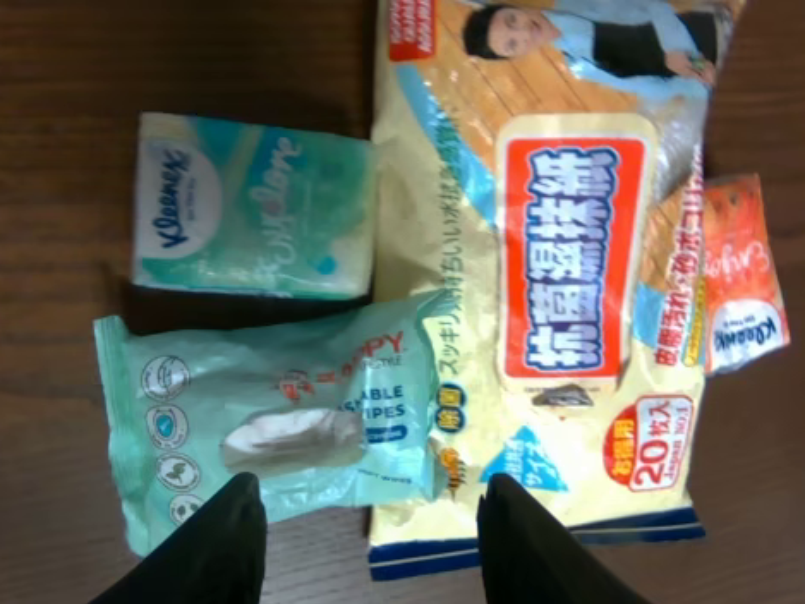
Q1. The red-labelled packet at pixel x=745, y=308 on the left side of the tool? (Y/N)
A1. N

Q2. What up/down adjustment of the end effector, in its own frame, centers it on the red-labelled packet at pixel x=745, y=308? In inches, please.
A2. down: 0.9

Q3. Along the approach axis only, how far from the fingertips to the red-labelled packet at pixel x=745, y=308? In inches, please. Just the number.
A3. 5.0

